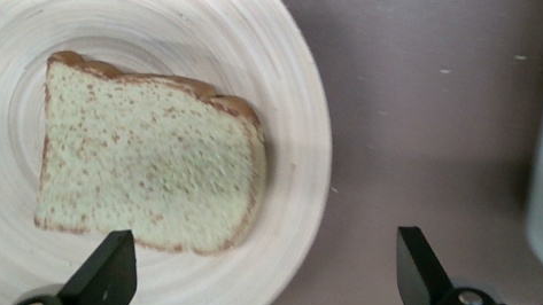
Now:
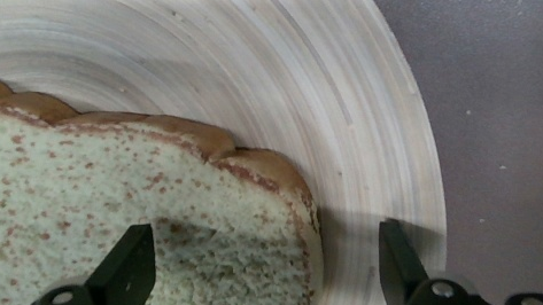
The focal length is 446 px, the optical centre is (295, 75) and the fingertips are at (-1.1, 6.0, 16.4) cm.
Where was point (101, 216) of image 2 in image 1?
[138, 132]
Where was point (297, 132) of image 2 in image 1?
[251, 85]
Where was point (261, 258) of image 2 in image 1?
[228, 155]
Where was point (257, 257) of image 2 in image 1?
[226, 155]
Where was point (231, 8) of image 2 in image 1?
[214, 13]
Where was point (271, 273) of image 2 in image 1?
[234, 164]
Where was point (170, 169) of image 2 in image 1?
[178, 104]
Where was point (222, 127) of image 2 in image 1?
[208, 83]
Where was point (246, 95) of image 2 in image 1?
[222, 64]
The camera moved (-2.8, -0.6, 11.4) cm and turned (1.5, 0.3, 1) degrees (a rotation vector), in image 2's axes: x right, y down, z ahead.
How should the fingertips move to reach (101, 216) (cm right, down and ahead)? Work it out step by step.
In image 1: (138, 132)
Lens distortion: small
With the camera's turn undone = (138, 132) rotated by (-1.5, -0.3, -1) degrees = (136, 147)
Disparity in y = 147 - 216 = -69 px
Pixels from centre = 147 - 75 = 72 px
Depth = (focal length * move down - pixels from centre * move ahead) / disparity = (446 * (-0.6) - 72 * 11.4) / (-69) = (-267.6 - 820.8) / (-69) = -1088.4 / (-69) = 15.8 cm
Right of the camera = (x - centre x) * depth / focal length = (101 - 295) * 15.8 / 446 = -6.9 cm
Down from the camera = (y - centre y) * depth / focal length = (216 - 75) * 15.8 / 446 = 5.0 cm
From the fingertips = (right, down, depth) - fingertips = (-6.9, 5.0, 15.8) - (-1.1, 6.0, 16.4) = (-5.8, -1.0, -0.6) cm
Would the fingertips close on that exact spot? no
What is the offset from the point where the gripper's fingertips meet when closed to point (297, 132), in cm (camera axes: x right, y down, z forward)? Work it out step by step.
In image 1: (251, 85)
Lens distortion: small
With the camera's turn undone = (251, 85) rotated by (-1.5, -0.3, -1) degrees = (249, 97)
Disparity in x = 249 - 297 = -48 px
Pixels from centre = 249 - 295 = -46 px
Depth = (focal length * move right - pixels from centre * move ahead) / disparity = (446 * (-2.8) - (-46) * 11.4) / (-48) = (-1248.8 - (-524.4)) / (-48) = -724.4 / (-48) = 15.1 cm
Right of the camera = (x - centre x) * depth / focal length = (297 - 295) * 15.1 / 446 = 0.1 cm
Down from the camera = (y - centre y) * depth / focal length = (132 - 75) * 15.1 / 446 = 1.9 cm
From the fingertips = (right, down, depth) - fingertips = (0.1, 1.9, 15.1) - (-1.1, 6.0, 16.4) = (1.2, -4.1, -1.3) cm
Would the fingertips close on that exact spot? no
